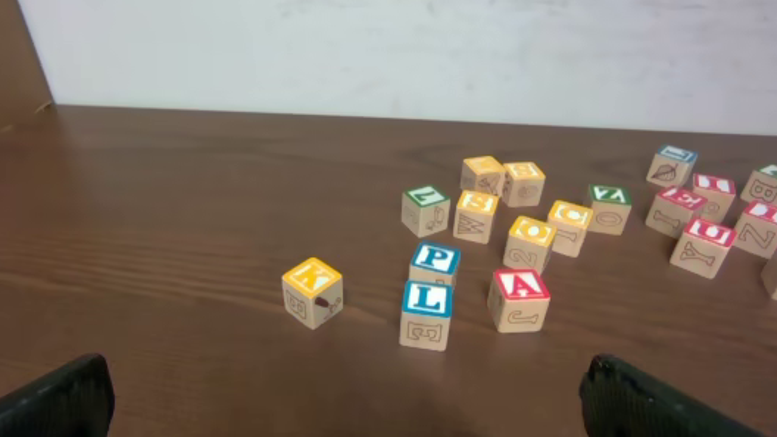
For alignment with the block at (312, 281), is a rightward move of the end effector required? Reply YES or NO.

NO

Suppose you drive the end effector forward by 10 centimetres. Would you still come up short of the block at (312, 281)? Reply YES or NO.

YES

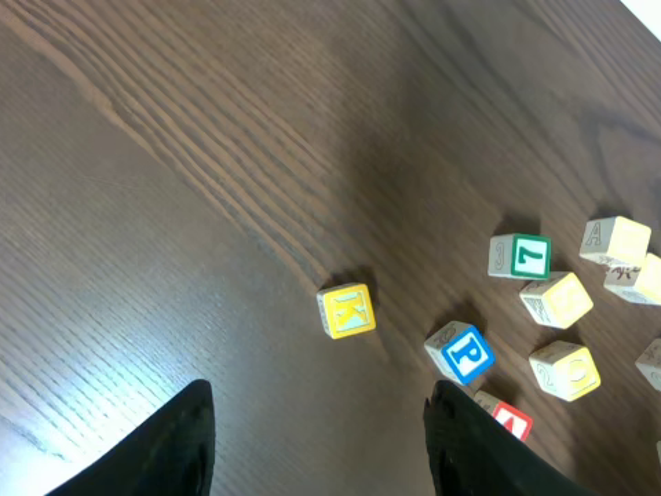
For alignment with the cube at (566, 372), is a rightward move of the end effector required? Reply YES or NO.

YES

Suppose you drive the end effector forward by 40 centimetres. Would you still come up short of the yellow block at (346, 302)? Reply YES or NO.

NO

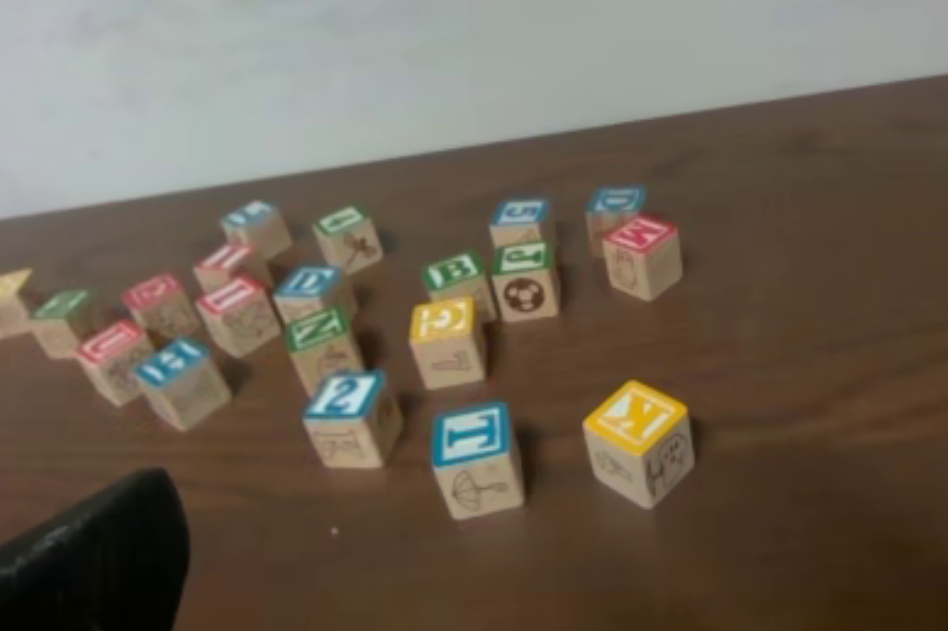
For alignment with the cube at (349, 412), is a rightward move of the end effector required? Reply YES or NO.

NO

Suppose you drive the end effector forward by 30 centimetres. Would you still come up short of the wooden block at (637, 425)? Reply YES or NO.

NO

